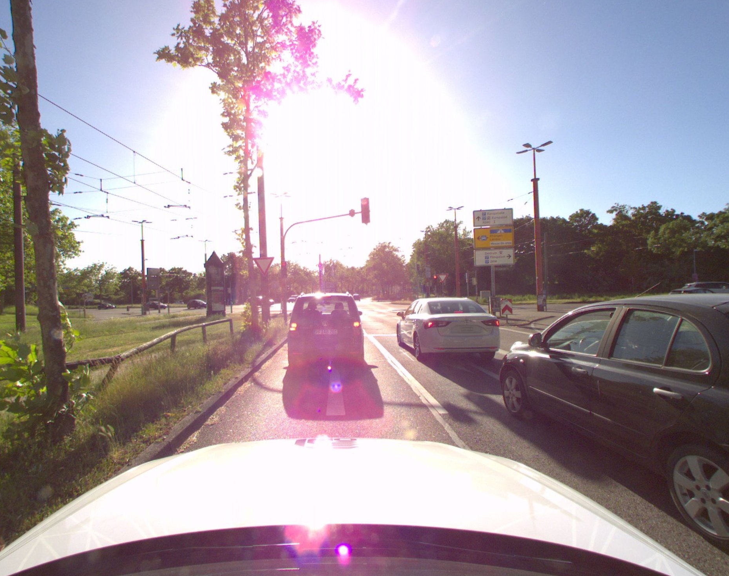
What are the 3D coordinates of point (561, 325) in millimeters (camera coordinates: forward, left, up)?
(4335, -2064, -398)

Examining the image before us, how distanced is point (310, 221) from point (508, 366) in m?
13.9

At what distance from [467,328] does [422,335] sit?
961 millimetres

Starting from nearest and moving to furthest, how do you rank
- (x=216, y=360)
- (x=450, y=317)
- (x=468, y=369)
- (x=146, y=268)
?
(x=216, y=360), (x=468, y=369), (x=450, y=317), (x=146, y=268)

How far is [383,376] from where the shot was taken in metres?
7.19

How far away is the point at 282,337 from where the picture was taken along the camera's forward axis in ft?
41.7

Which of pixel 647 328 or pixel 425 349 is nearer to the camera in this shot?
pixel 647 328

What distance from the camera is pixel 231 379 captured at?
633cm

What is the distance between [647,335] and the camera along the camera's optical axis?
3.46m

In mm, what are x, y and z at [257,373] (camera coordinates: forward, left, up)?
(7347, 2183, -1690)

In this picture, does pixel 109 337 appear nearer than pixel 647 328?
No

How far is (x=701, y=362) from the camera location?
9.27ft

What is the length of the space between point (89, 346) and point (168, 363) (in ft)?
24.9

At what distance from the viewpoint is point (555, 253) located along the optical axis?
208ft

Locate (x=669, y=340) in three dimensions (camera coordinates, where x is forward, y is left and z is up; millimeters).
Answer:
(3425, -2462, -426)

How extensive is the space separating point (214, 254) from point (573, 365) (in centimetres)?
2953

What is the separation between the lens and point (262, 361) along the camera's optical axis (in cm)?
819

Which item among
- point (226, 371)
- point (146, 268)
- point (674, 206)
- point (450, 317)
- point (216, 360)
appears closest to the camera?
point (226, 371)

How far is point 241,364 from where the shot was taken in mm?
7554

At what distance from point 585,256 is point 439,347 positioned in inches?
2637

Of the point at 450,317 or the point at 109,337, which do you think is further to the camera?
the point at 109,337

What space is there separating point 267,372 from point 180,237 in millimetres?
17083

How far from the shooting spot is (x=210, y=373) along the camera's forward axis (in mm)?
6463
